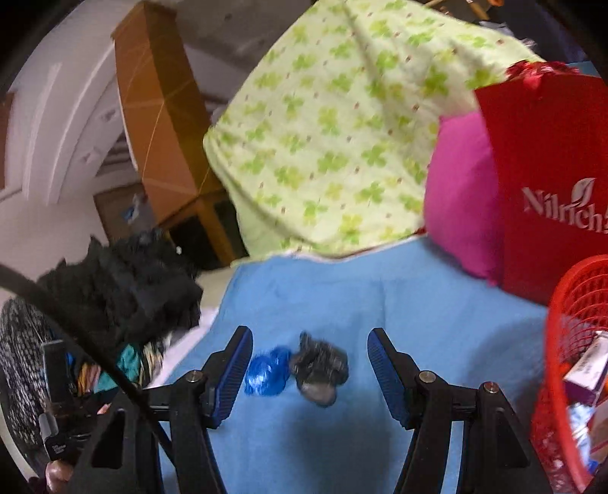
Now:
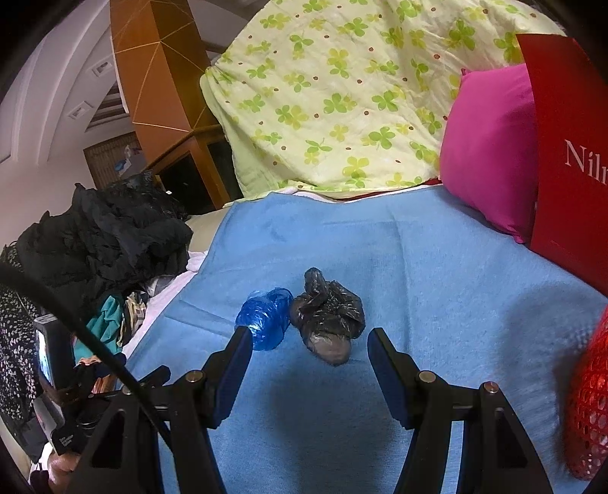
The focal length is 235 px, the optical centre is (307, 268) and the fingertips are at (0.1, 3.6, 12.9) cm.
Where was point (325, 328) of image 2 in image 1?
[315, 378]
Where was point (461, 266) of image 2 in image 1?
[435, 317]
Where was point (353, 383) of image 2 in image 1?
[341, 421]
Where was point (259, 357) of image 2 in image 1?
[264, 401]
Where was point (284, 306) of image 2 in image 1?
[284, 361]
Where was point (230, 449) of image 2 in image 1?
[239, 471]
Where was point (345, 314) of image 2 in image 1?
[331, 366]
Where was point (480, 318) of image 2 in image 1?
[450, 361]
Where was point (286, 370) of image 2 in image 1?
[285, 411]
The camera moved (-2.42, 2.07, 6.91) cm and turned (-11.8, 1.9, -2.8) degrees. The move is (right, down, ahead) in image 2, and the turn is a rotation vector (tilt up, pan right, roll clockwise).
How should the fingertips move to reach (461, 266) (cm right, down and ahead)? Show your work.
In image 1: (435, 317)
Lens distortion: too large to triangulate
Depth ~ 28.3 cm
Right of the camera ~ 21.9 cm
Down from the camera ~ -0.3 cm
From the fingertips = (right, down, depth) - fingertips = (21.9, -0.3, 28.3) - (0.1, 3.6, 12.9) = (21.8, -3.9, 15.4) cm
Between the fingers? no
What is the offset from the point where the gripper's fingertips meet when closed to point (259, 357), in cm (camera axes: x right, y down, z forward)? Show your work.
In image 1: (264, 401)
Lens distortion: too large to triangulate
Depth ~ 28.5 cm
Right of the camera ~ -6.3 cm
Down from the camera ~ 11.7 cm
From the fingertips = (right, down, depth) - fingertips = (-6.3, 11.7, 28.5) - (0.1, 3.6, 12.9) = (-6.4, 8.1, 15.6) cm
Between the fingers? no
